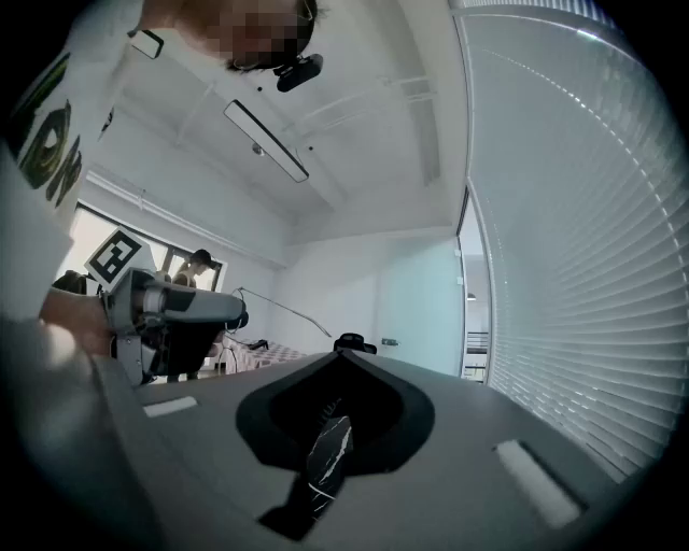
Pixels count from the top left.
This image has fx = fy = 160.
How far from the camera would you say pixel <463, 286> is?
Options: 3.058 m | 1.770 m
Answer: 1.770 m
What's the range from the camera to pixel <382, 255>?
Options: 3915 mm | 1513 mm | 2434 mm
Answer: 2434 mm
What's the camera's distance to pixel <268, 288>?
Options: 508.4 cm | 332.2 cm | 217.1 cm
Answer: 332.2 cm
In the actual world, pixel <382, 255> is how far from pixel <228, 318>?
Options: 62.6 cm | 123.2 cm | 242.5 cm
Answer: 242.5 cm
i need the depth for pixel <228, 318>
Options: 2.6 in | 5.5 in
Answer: 5.5 in
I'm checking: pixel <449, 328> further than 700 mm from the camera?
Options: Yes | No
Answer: Yes
